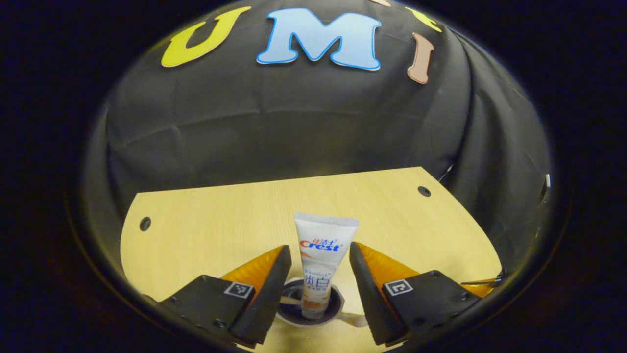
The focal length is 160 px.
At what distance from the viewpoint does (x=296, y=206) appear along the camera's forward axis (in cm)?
31.8

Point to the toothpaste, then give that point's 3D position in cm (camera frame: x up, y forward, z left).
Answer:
(323,252), at (-5.4, 9.3, -0.6)

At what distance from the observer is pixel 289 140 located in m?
0.42

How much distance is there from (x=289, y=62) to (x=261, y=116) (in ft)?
0.59

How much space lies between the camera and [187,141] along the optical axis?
322mm

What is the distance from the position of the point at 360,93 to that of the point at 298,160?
0.30 metres

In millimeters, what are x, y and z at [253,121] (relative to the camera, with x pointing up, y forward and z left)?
(170, 356, 158)

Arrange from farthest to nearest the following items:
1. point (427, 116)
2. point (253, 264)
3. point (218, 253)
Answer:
point (427, 116)
point (218, 253)
point (253, 264)

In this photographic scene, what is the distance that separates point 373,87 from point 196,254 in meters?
0.63

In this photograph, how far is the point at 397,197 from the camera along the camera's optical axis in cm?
35.9

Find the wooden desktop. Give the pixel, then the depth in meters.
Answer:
(205, 230), 0.235 meters

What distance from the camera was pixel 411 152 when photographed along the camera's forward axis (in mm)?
511

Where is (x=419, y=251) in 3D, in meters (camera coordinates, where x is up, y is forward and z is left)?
(-0.166, 0.236, -0.213)

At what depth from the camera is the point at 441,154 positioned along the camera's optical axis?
1.491 ft

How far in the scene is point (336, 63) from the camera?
300mm

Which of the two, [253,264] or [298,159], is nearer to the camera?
[253,264]

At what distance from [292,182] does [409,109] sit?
486 mm

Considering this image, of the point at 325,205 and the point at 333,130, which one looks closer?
the point at 325,205

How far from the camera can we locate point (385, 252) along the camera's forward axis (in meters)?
0.24

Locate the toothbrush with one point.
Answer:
(288, 300)
